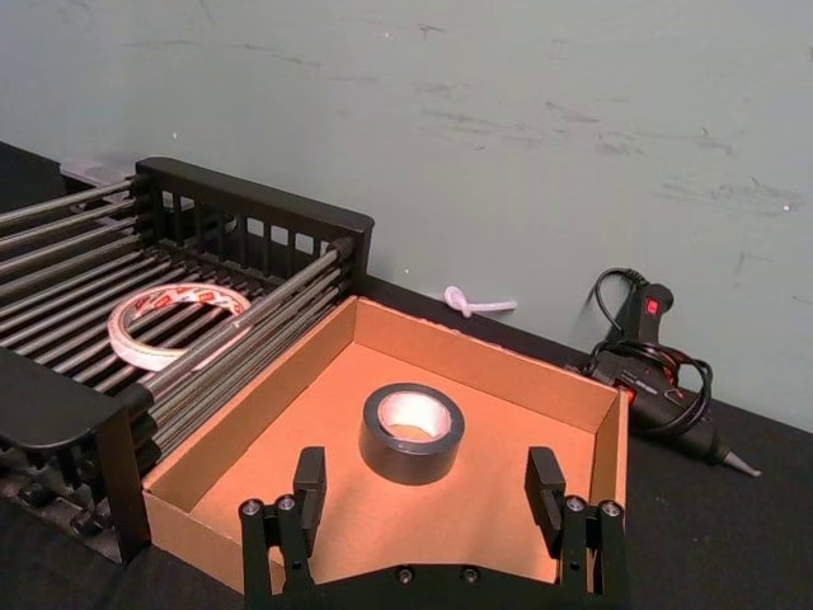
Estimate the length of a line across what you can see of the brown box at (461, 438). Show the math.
True size ≈ 23.8 cm
Opposite edges: (179, 448), (625, 433)
Size in the image = √((625 - 179)² + (448 - 433)²) = 446 px
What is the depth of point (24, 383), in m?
0.188
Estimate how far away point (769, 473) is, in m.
0.333
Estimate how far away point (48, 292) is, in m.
0.363
